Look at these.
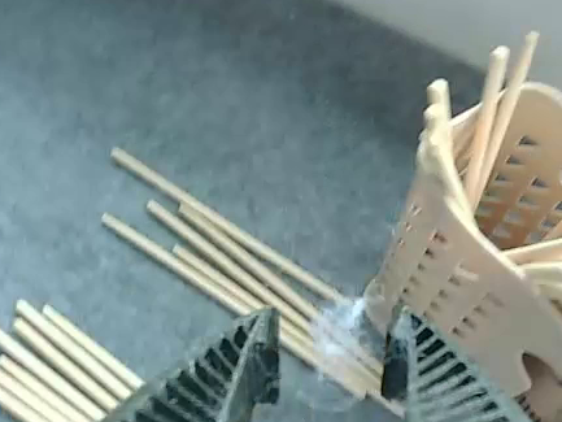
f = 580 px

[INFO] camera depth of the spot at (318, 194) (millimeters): 393
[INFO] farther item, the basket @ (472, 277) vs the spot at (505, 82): spot at (505, 82)
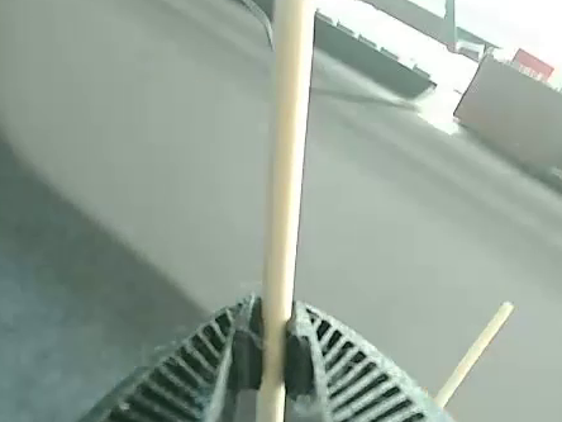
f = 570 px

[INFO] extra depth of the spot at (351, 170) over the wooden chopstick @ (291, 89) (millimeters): 352
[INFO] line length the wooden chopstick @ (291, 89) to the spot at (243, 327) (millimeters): 48
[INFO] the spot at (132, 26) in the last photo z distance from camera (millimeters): 548
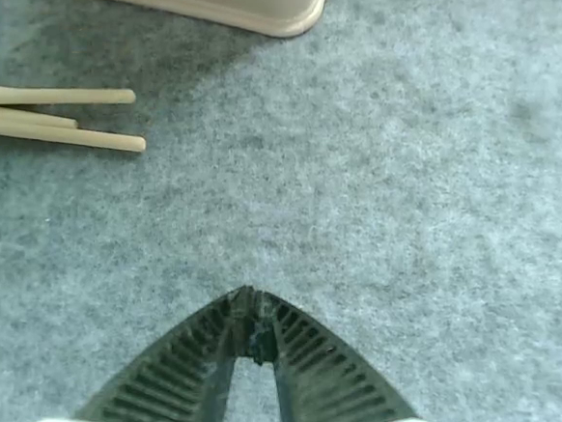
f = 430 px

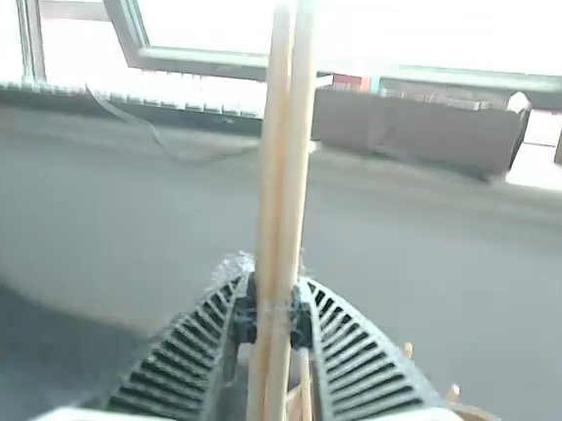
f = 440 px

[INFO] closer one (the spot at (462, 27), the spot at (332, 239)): spot at (332, 239)
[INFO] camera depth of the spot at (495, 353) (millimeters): 434
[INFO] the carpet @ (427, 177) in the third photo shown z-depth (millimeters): 169
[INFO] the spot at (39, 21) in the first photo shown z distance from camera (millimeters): 464
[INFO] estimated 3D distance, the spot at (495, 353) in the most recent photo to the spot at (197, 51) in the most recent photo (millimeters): 677
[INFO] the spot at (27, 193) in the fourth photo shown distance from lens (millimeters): 620
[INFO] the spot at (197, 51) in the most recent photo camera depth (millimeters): 809
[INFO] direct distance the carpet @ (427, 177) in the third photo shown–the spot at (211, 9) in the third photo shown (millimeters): 113
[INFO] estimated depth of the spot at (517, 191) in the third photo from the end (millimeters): 368
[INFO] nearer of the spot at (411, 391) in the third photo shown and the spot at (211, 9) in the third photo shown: spot at (411, 391) in the third photo shown
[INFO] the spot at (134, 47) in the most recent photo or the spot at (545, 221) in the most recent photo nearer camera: spot at (545, 221) in the most recent photo
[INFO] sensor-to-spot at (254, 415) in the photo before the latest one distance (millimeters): 140
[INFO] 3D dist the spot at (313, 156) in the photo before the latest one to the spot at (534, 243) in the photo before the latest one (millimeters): 88
